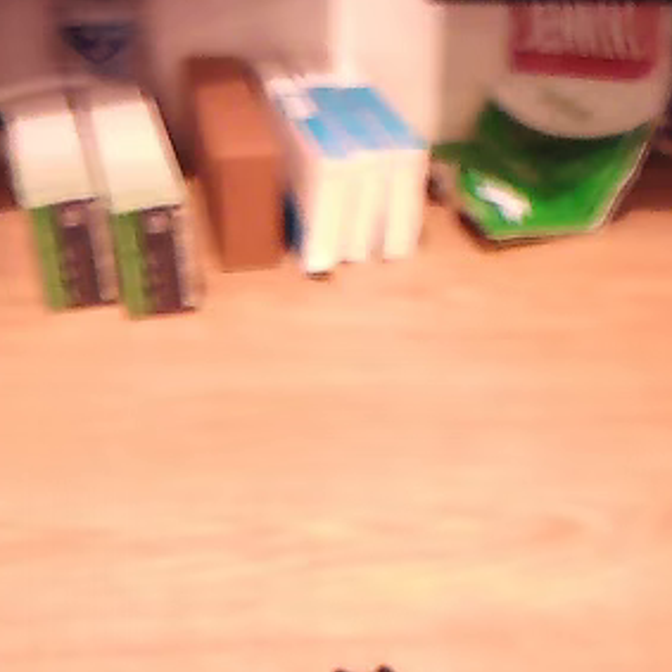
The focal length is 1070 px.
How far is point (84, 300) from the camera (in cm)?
46.5
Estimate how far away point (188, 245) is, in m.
0.444
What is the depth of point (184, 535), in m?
0.343
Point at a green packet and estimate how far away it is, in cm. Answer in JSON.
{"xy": [559, 157], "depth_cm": 54.5}
